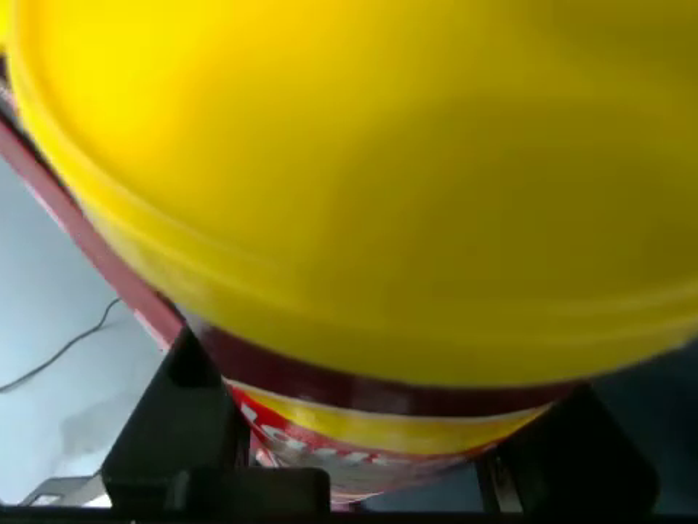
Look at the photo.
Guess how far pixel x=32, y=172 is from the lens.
The depth is 43.7 cm.
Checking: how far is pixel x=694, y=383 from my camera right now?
The depth is 33.3 cm.
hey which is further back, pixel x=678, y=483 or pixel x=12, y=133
I'd go with pixel x=12, y=133.
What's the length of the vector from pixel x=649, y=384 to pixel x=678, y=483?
Roughly 5.8 cm in a straight line.
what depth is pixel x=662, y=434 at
Close to 31.6 cm.
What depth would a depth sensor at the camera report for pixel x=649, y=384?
33.1 cm from the camera.
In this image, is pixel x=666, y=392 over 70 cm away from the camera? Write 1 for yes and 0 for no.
0
